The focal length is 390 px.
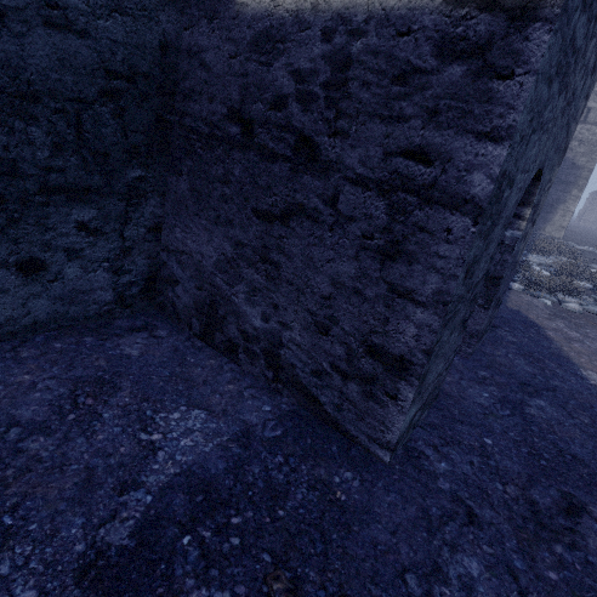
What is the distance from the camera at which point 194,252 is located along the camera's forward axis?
323 centimetres

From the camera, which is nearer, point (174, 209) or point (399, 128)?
point (399, 128)

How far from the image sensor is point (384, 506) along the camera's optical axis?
2240mm

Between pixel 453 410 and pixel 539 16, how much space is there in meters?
2.71

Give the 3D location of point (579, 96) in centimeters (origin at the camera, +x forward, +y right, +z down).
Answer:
(342, 241, -175)

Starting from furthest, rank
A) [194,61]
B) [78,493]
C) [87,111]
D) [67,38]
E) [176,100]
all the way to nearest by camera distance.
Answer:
[176,100] > [194,61] > [87,111] > [67,38] > [78,493]

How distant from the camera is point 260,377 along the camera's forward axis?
3048 millimetres

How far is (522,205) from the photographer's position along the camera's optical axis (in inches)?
149

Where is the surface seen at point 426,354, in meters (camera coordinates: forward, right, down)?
(2.26, 0.71, 0.31)

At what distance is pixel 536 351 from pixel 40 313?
5.46 metres

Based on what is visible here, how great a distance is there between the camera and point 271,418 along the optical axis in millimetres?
2681

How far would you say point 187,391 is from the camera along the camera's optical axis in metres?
2.72

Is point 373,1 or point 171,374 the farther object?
point 171,374

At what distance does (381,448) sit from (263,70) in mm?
2576

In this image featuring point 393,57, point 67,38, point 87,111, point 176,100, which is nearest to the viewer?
point 393,57

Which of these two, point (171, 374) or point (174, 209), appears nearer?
point (171, 374)

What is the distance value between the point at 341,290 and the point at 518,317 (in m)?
5.01

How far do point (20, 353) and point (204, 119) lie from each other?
7.12ft

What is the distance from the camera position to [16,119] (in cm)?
225

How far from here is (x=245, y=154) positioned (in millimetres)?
2728

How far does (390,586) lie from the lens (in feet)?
6.03

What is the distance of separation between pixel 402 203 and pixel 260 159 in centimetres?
107

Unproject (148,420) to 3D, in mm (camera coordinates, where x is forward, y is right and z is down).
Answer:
(2375, -927, 746)
